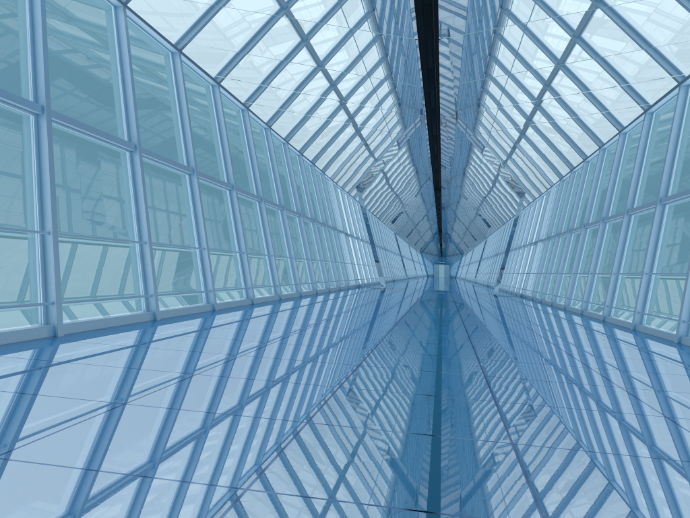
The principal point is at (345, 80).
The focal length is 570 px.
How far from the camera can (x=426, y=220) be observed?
33.9 m

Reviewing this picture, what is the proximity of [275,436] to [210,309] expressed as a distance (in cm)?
693

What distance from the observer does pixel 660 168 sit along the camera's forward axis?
27.9 metres

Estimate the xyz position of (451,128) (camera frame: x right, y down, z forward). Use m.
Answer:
(2.21, 0.98, 11.82)

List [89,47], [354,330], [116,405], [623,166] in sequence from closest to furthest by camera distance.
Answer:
[116,405]
[354,330]
[623,166]
[89,47]

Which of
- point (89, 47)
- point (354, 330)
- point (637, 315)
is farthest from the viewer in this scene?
point (89, 47)

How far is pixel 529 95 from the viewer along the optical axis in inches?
405

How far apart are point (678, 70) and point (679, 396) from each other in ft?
24.2

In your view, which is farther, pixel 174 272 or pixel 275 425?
pixel 174 272

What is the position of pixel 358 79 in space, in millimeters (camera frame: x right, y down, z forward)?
(233, -19, 9606)

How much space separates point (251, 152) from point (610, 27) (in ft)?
29.8

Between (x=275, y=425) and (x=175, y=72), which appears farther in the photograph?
(x=175, y=72)

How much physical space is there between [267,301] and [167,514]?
35.3 ft

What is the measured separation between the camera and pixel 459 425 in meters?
3.00

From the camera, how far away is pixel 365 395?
3.60 meters

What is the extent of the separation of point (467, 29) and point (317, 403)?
4767 mm

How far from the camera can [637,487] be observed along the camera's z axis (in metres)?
2.23

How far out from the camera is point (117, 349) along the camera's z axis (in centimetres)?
483

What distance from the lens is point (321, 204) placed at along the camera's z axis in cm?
2146

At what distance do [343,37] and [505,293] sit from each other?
767 inches

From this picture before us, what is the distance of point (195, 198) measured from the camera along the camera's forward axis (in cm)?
979

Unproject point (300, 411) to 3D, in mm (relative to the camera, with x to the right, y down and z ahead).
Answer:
(-245, 1804, 3114)

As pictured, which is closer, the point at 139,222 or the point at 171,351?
the point at 171,351
